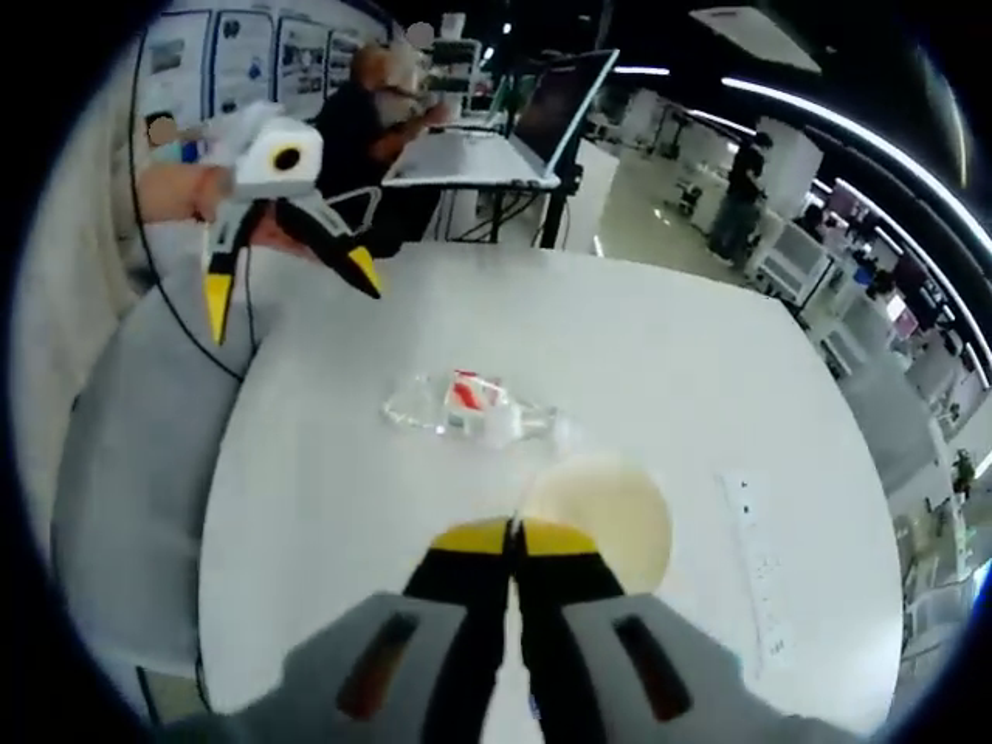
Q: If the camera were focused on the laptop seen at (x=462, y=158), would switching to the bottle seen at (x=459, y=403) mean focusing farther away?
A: no
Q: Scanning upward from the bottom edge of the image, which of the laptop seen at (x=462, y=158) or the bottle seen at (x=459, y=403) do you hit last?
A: the laptop
